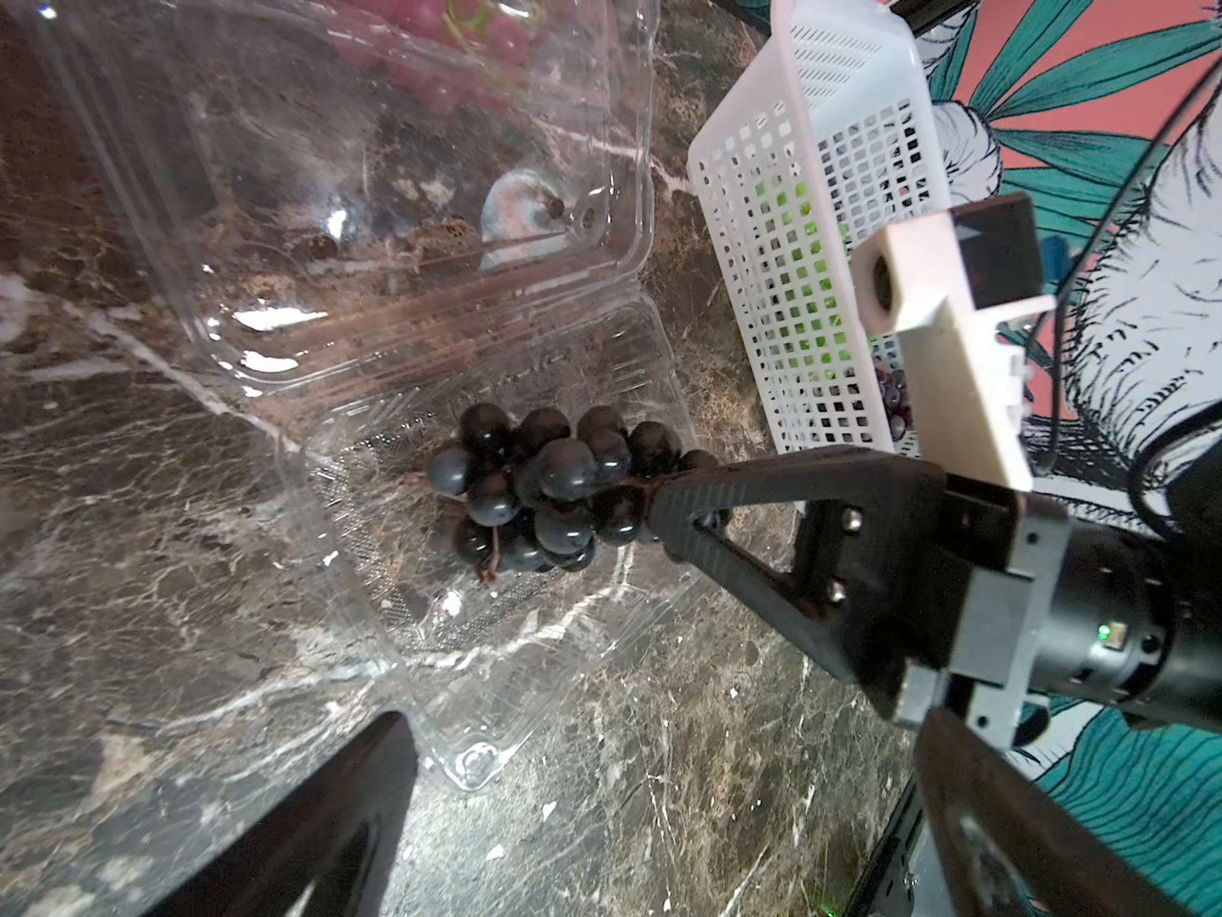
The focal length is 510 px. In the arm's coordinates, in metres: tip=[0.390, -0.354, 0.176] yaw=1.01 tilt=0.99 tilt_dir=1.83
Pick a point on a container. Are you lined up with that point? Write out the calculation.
Container: at (379, 179)
Going straight down, the gripper lands at: (374, 640)
Gap right in the image ≈ -0.017 m
Gap up in the image ≈ 0.177 m
Image right, in the arm's axes = (cos(yaw), sin(yaw)) = (cos(1.01), sin(1.01)) = (0.532, 0.847)
Image up, in the arm's axes = (-sin(yaw), cos(yaw)) = (-0.847, 0.532)
Move = gap right * image right + gap up * image up = -0.017 * (0.532, 0.847) + 0.177 * (-0.847, 0.532) = (-0.159, 0.080) m
Target = tip + move = (0.390, -0.354) + (-0.159, 0.080) = (0.231, -0.274) m
Distance to move = sqrt((-0.159)^2 + 0.080^2) = 0.178 m
Lined up (within 0.02 m)? 0.178 >= 0.02, so no
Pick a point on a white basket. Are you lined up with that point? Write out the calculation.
White basket: at (812, 154)
Going straight down, the gripper lands at: (374, 640)
Gap right in the image ≈ 0.159 m
Gap up in the image ≈ 0.226 m
Image right, in the arm's axes = (cos(yaw), sin(yaw)) = (cos(1.01), sin(1.01)) = (0.532, 0.847)
Image up, in the arm's axes = (-sin(yaw), cos(yaw)) = (-0.847, 0.532)
Move = gap right * image right + gap up * image up = 0.159 * (0.532, 0.847) + 0.226 * (-0.847, 0.532) = (-0.107, 0.255) m
Target = tip + move = (0.390, -0.354) + (-0.107, 0.255) = (0.283, -0.099) m
Distance to move = sqrt((-0.107)^2 + 0.255^2) = 0.277 m
Lined up (within 0.02 m)? 0.277 >= 0.02, so no
